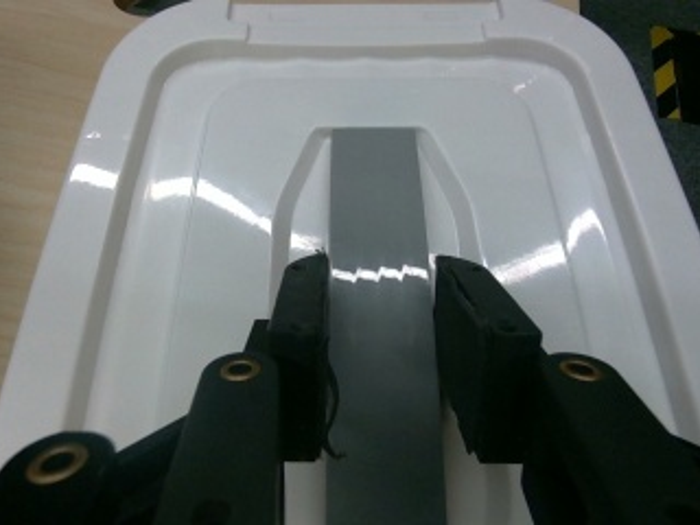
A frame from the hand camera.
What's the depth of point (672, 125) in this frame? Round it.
115 cm
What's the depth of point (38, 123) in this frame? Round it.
23 cm
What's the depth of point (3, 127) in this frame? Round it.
22 cm
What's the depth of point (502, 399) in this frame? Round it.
7 cm
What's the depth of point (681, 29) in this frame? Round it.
130 cm
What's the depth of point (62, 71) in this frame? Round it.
24 cm
